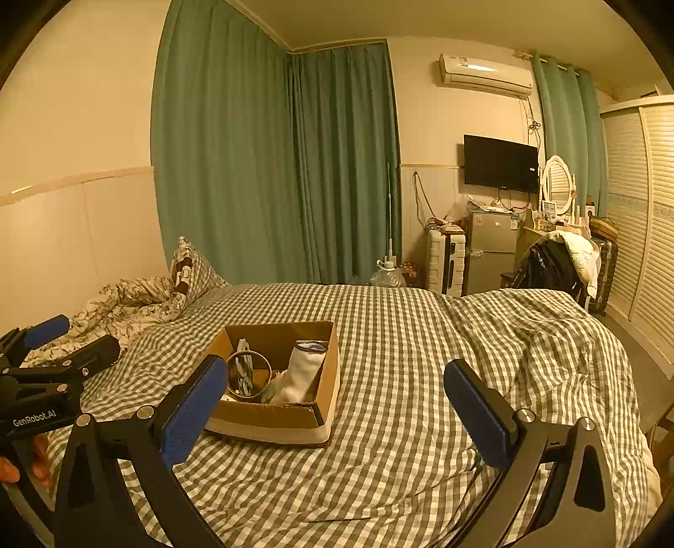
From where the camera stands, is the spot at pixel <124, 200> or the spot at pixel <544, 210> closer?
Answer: The spot at pixel <124, 200> is the nearer one.
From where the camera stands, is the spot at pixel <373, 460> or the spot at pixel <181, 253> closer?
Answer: The spot at pixel <373, 460> is the nearer one.
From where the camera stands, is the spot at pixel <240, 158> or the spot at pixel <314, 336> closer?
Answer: The spot at pixel <314, 336> is the nearer one.
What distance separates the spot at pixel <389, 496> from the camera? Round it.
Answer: Estimated at 24 cm.
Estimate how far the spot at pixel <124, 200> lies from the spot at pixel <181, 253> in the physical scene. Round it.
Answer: Estimated: 32 cm.
